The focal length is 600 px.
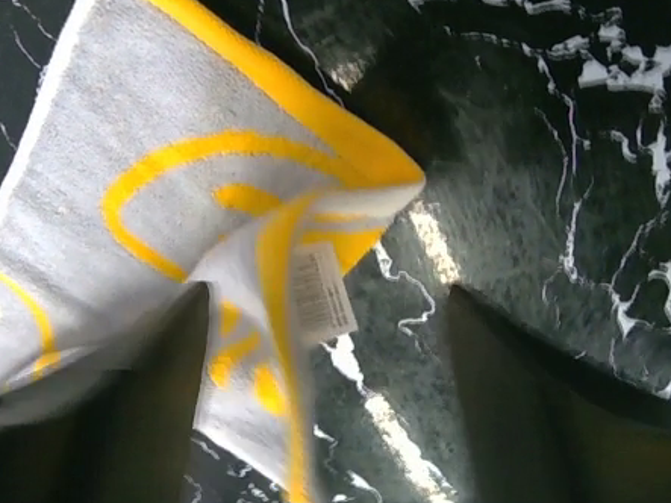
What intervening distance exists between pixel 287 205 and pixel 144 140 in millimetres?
56

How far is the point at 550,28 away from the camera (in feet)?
0.47

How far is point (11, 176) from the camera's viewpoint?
0.761ft

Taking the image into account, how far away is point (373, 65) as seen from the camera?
163 mm

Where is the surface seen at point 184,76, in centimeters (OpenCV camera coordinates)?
(-4.7, -5.4, 18.1)

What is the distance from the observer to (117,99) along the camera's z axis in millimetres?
194

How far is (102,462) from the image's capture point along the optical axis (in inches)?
2.91

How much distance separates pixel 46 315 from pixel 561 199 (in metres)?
0.23

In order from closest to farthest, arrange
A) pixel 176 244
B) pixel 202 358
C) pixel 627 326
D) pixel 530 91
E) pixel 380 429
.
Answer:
pixel 202 358
pixel 530 91
pixel 627 326
pixel 176 244
pixel 380 429

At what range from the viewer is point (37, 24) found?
7.48 inches

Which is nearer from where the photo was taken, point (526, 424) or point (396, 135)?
point (526, 424)

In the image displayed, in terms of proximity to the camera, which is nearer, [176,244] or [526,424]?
[526,424]

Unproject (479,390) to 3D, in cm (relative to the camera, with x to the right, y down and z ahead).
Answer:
(2.5, 2.4, 10.6)

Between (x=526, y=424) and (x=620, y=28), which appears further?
(x=620, y=28)

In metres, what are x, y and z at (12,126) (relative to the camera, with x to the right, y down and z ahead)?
(-0.122, -0.047, 0.220)

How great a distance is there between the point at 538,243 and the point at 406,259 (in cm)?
4.3

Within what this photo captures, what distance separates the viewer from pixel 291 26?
0.16 meters

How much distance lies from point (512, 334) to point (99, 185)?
0.555 ft

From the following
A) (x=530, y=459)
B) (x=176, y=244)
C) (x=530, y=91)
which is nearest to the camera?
(x=530, y=459)

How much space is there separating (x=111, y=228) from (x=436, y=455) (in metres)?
0.16

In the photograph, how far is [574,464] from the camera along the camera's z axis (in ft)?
0.21

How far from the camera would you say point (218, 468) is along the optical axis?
314 mm

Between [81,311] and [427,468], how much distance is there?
0.553 ft
